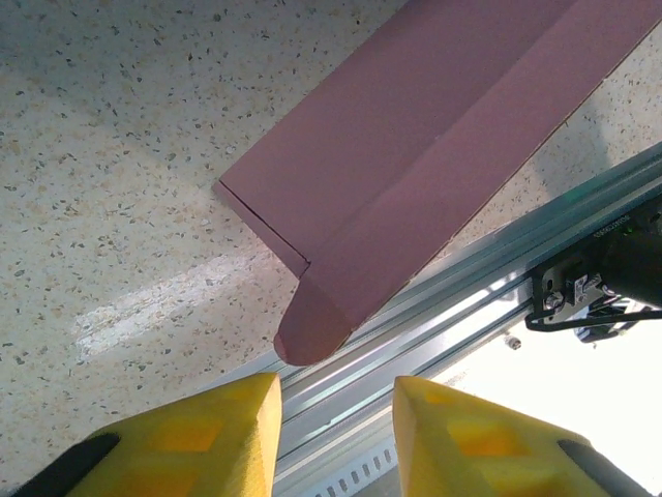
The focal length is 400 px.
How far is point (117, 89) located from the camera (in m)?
0.185

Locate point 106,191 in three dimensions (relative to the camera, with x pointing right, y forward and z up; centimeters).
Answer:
(-11.0, 19.6, 2.8)

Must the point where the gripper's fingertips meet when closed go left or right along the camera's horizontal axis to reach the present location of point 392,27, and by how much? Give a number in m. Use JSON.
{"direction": "right", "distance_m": 0.032}

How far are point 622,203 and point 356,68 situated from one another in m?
0.322

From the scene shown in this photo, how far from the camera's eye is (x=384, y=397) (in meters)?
0.323

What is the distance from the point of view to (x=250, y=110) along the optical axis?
0.698 ft

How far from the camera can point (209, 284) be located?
23.3 centimetres

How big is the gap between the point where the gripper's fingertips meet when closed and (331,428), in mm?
240

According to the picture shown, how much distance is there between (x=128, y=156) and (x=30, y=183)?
0.044m

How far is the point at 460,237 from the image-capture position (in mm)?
301

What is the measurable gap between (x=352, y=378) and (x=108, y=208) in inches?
7.94

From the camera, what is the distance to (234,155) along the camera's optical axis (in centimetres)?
21.7

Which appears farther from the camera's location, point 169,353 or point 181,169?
point 169,353

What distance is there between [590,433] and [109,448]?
23.62 inches

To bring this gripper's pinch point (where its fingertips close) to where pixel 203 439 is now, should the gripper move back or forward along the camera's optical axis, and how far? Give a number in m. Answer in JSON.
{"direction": "back", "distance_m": 0.022}

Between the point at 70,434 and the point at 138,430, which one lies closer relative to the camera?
the point at 138,430

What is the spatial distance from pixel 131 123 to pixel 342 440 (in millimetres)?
269

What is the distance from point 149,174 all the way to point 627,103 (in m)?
0.378

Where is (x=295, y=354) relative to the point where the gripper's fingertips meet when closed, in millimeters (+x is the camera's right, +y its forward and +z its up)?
(-10, 11, 7)

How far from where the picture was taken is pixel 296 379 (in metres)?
0.281

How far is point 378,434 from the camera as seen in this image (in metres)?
0.333

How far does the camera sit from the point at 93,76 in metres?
0.180

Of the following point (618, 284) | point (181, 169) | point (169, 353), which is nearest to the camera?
point (181, 169)

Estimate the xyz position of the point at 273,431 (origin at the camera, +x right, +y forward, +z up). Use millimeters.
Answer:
(-12, 85, -39)

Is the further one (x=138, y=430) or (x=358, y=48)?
(x=358, y=48)

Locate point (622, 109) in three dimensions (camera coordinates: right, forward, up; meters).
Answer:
(0.246, 0.336, 0.117)

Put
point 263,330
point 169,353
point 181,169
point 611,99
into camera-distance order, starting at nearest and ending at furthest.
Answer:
point 181,169, point 169,353, point 263,330, point 611,99
